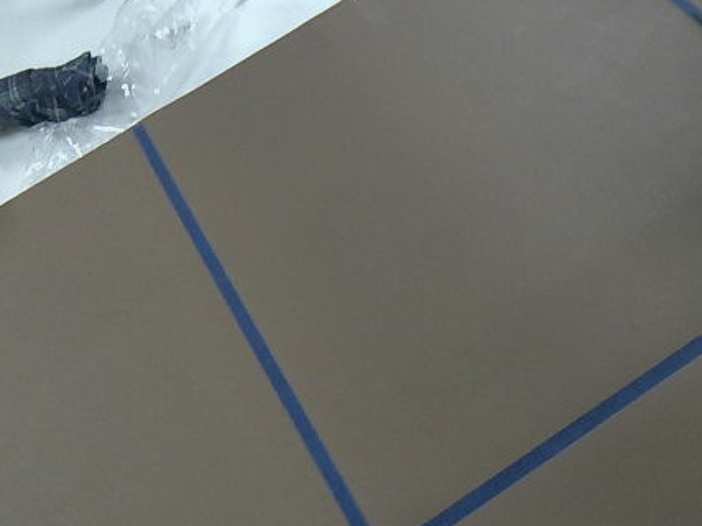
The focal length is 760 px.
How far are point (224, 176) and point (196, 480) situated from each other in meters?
0.23

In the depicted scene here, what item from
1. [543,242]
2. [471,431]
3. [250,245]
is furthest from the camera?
[250,245]

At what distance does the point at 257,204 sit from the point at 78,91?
0.68 meters

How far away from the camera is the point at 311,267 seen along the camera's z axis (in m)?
0.54

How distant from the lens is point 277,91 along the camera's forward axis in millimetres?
626

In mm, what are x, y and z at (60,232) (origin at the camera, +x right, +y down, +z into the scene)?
(-227, -24, 604)

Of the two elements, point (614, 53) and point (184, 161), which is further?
point (184, 161)

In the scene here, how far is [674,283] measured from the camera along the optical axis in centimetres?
48.1

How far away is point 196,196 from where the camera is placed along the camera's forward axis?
593 millimetres

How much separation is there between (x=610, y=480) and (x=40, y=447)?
36.8cm

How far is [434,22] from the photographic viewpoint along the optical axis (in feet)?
2.05

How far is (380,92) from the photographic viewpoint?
60.3 cm

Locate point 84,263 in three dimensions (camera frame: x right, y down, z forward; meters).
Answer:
(-0.201, 0.001, 0.585)

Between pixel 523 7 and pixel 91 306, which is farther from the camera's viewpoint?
pixel 523 7

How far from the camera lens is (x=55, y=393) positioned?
53.7cm

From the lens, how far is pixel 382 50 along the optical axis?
0.62 metres

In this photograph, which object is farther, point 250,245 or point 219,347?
point 250,245

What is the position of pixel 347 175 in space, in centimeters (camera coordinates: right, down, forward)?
(-0.2, -6.6, 57.3)

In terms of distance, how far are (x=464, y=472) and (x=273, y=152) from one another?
28.6cm

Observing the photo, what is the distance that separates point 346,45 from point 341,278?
0.707 ft

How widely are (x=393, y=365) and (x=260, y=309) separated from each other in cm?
10.5

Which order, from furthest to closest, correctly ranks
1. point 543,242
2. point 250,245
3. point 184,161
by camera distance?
1. point 184,161
2. point 250,245
3. point 543,242

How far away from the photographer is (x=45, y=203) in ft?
2.04
